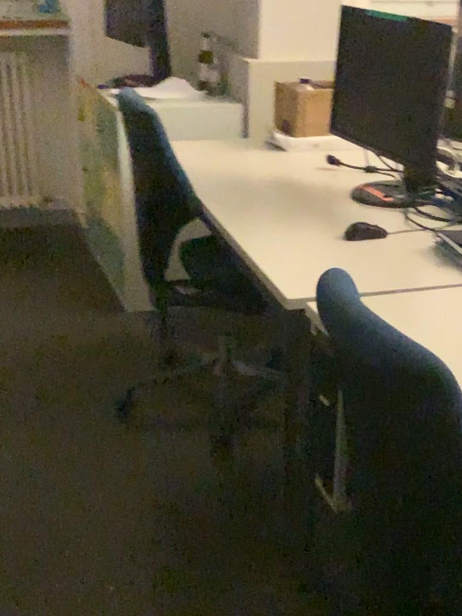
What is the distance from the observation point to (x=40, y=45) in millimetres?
4696

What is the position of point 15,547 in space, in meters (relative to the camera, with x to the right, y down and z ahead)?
(-0.55, 0.60, 2.32)

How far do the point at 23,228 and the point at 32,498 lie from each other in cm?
252

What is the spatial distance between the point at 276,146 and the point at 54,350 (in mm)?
1099

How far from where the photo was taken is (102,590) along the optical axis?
7.10 ft

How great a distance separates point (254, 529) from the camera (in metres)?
2.40

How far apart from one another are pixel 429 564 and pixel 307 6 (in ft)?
8.93

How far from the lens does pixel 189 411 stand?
9.84 feet

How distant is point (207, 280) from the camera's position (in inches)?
110

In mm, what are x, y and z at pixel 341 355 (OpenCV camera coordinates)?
(138, 59, 1151)

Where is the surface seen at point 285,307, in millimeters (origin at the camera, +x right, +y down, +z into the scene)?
(122, -1, 2089)

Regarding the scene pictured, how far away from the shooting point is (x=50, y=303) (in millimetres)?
3903

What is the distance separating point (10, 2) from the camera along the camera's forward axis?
462 cm

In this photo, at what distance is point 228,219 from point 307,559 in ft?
2.94

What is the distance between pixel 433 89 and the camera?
245 cm

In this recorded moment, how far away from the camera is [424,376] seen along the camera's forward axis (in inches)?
42.0
